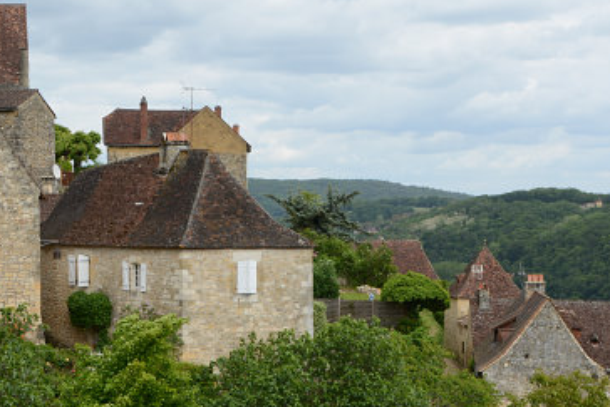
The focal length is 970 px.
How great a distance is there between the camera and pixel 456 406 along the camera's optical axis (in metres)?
27.6

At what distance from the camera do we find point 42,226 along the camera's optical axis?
38459 mm

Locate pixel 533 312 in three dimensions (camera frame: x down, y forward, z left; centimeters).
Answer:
(462, 4066, -969)

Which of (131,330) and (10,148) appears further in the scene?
(10,148)

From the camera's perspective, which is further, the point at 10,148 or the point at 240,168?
the point at 240,168

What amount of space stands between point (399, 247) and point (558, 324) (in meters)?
22.3

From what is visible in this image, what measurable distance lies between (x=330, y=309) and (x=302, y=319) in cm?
1397

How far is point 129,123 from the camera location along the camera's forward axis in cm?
6255

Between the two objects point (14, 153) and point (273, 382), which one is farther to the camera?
point (14, 153)

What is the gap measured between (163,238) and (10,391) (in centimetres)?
1709

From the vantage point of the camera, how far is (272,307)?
3169cm

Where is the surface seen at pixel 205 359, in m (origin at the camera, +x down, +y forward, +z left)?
(5.01, 30.77, 3.20)

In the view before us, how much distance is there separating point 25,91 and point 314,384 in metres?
29.5

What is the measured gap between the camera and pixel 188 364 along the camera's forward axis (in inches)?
1093

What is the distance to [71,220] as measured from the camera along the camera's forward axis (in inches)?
1439

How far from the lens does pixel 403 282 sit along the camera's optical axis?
46.2 metres

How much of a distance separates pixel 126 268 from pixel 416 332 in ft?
50.5

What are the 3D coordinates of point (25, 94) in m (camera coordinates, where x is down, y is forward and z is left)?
(-5.17, 46.56, 13.32)

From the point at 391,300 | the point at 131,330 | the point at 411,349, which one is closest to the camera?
the point at 131,330

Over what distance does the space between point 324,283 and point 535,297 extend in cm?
1074

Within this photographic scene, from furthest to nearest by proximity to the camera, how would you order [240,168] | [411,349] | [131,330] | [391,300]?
[240,168] → [391,300] → [411,349] → [131,330]

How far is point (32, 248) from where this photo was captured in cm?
3005

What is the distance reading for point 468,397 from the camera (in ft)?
92.3
